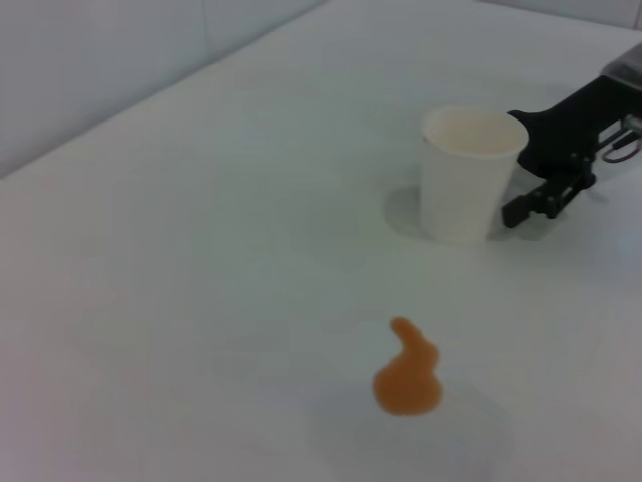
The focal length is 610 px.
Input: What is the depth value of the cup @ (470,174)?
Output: Maybe 15.8 inches.
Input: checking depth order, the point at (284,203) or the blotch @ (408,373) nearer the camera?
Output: I'd say the blotch @ (408,373).
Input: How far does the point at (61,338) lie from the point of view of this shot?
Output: Somewhere near 14.5 inches.
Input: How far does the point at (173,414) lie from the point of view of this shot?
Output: Approximately 12.9 inches.
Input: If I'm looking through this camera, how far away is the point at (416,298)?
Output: Around 15.8 inches.
